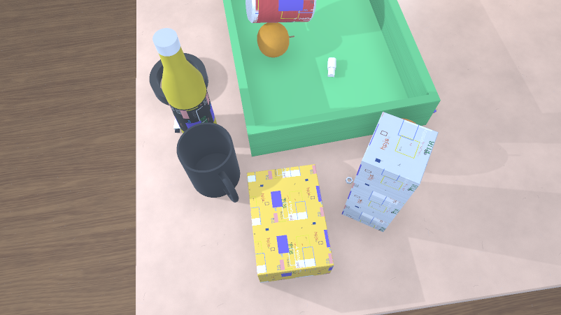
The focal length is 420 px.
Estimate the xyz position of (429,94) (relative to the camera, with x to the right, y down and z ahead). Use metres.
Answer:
(0.230, -0.097, 0.646)

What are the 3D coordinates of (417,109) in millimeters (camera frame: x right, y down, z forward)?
(215, -75, 652)

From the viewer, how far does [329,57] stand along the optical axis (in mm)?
755

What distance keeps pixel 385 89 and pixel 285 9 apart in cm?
22.3

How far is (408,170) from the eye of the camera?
1.509ft

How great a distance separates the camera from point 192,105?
59.1 centimetres

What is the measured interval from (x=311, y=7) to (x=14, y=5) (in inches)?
72.69

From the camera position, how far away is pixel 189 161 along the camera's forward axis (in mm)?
648

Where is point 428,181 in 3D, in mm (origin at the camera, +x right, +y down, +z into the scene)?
(235, 39, 663)

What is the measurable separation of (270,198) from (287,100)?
0.215 meters

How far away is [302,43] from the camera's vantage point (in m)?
0.786

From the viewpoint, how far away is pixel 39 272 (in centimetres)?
139.0

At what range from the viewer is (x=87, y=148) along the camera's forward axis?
1593 mm

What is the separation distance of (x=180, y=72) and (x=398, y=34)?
1.285ft

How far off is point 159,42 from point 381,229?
0.405m

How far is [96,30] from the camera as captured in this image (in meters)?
1.853

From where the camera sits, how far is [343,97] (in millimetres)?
732

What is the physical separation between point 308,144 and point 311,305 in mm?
252
